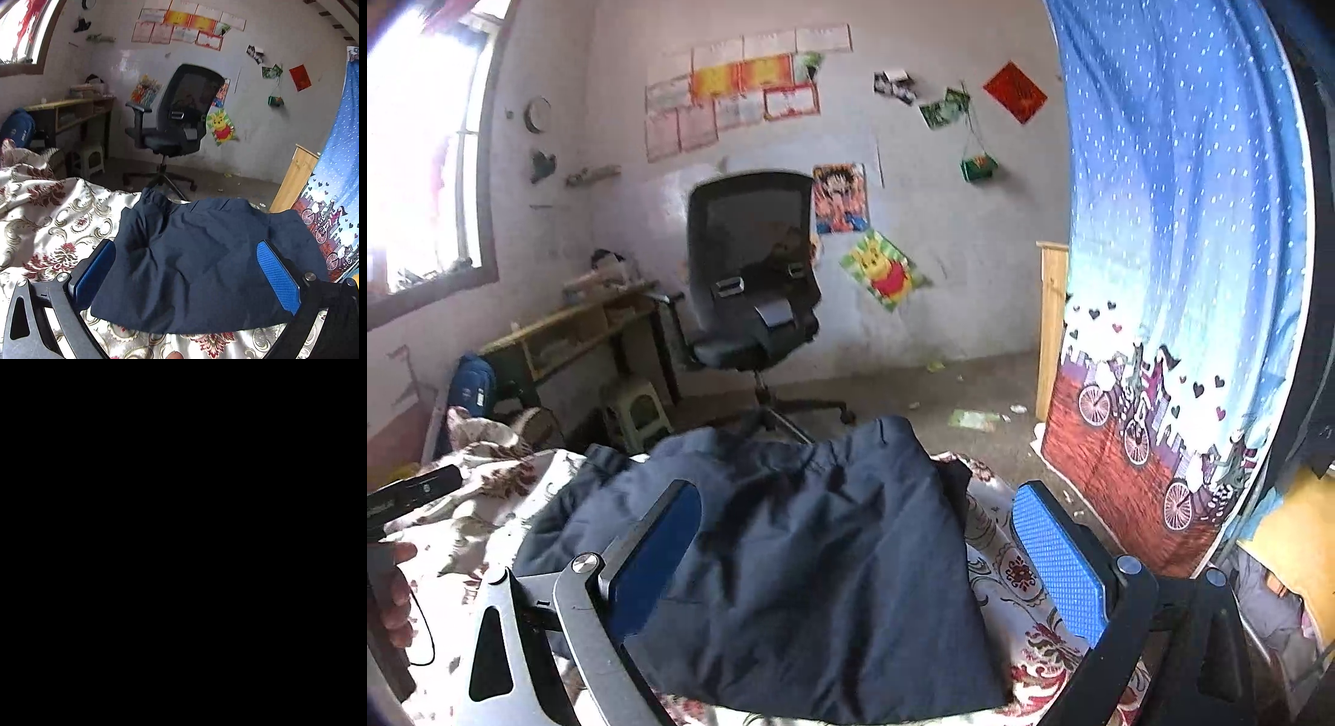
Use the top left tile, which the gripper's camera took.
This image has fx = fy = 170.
how far away is pixel (259, 67) from the camera in this shot
Use mm.
=> About 1497mm.
Estimate how far from the lens the navy garment @ (197, 265) is. Use mm.
=> Estimated at 252mm.
Find the distance between the office chair @ (175, 122) and the camera. Use mm.
=> It's roughly 998mm from the lens.
